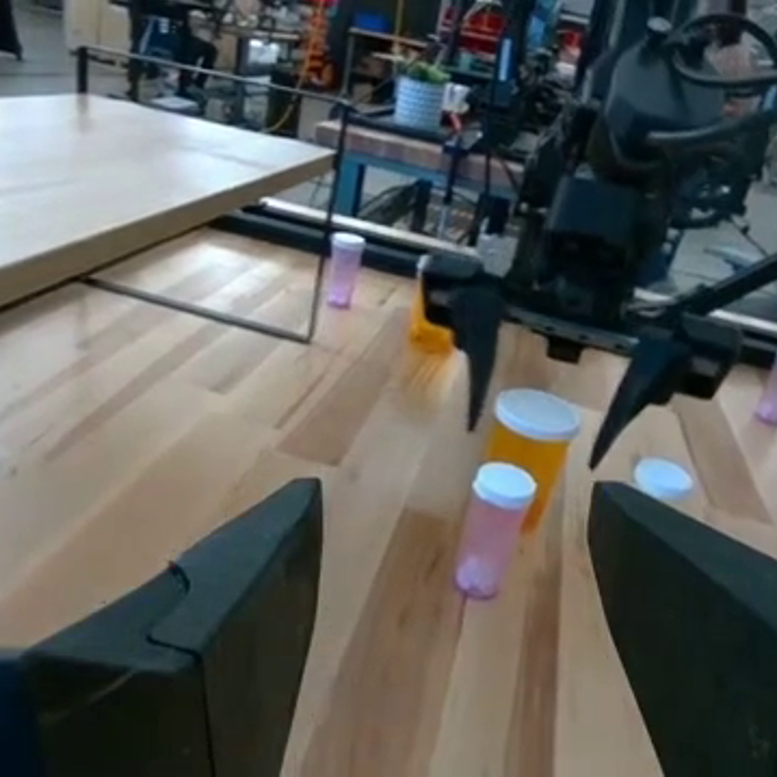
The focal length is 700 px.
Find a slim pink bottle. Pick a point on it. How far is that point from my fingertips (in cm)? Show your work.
Where the fingertips would meet: at (470, 516), depth ≈ 11.0 cm
Slim pink bottle: at (345, 245), depth ≈ 60.4 cm
Ahead = object depth − fingertip depth = 60.4 − 11.0 = 49.4 cm
Right of the fingertips ≈ -6.2 cm
Down from the fingertips ≈ -14.7 cm
Straight-line distance = √(ahead² + right² + down²) = √(49.4² + (-6.2)² + (-14.7)²) = 51.9 cm
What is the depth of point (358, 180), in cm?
178.8
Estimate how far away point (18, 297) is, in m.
0.21
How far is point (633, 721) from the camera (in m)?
0.28
